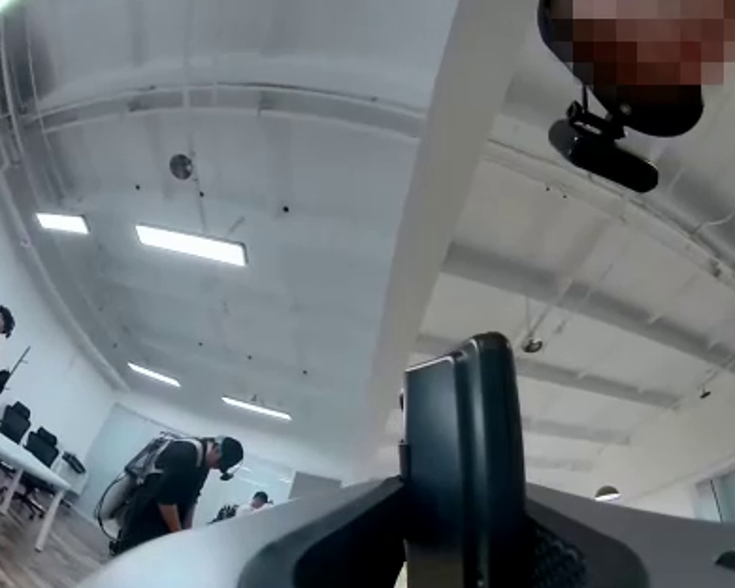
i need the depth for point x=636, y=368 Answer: 316 centimeters.
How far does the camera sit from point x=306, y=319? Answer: 417 centimeters.
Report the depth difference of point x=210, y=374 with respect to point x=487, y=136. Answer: 516 centimeters.
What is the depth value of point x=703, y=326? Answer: 226 centimeters.
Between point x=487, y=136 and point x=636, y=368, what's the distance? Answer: 477 centimeters.
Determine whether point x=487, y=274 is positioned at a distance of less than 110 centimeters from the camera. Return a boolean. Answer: False
